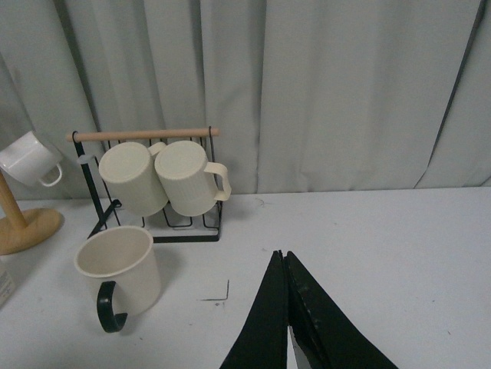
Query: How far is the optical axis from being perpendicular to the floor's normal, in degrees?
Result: 30 deg
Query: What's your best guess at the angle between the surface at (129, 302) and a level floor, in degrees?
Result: 86 deg
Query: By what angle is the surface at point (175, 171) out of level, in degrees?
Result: 28 deg
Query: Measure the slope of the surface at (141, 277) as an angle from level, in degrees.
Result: 88 deg
